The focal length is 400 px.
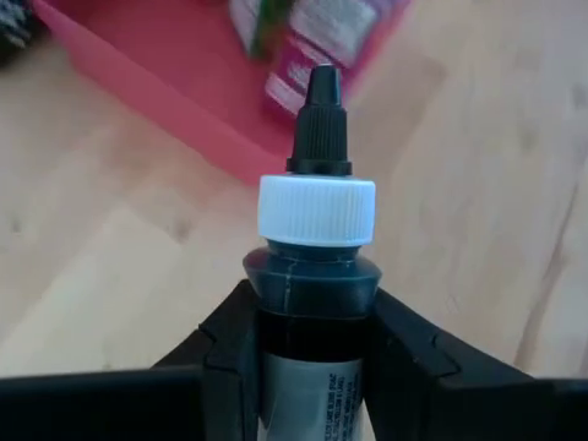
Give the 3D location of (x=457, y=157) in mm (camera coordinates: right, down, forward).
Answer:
(128, -50, 320)

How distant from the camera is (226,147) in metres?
0.232

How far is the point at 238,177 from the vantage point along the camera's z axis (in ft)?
0.866

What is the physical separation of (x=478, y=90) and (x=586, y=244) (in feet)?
0.497

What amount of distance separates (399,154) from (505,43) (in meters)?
0.170

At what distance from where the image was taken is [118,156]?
25.2 cm

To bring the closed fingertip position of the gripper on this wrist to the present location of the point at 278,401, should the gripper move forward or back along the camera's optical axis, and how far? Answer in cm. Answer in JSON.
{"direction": "back", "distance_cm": 2.9}

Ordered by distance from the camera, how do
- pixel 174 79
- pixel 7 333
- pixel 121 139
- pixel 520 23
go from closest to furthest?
pixel 7 333
pixel 121 139
pixel 174 79
pixel 520 23

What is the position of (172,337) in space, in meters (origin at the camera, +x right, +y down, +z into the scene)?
(-0.072, 0.069, 0.229)

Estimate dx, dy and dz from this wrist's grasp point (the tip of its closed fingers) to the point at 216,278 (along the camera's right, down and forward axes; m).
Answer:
(-0.052, 0.016, 0.136)

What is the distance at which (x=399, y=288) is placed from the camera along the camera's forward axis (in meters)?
0.275

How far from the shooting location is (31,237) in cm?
22.5

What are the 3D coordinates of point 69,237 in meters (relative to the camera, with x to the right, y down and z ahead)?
(-0.136, 0.010, 0.230)

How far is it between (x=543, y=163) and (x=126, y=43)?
1.121ft

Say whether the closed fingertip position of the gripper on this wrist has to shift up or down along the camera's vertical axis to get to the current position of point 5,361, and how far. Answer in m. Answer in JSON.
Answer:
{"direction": "down", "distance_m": 0.057}

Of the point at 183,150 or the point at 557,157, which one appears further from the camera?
the point at 557,157

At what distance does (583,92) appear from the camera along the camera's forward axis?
1.236ft

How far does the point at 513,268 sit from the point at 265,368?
28.3 centimetres

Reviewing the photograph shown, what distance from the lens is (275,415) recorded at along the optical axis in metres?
0.081

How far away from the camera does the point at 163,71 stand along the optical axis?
10.91 inches

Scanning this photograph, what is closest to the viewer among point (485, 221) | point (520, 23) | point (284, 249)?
point (284, 249)

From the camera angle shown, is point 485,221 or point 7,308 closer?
point 7,308

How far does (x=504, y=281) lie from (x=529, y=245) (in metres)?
0.040

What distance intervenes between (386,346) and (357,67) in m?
0.193

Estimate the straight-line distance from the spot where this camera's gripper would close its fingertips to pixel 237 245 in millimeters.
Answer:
151

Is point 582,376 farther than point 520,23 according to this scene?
No

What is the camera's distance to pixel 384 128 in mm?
311
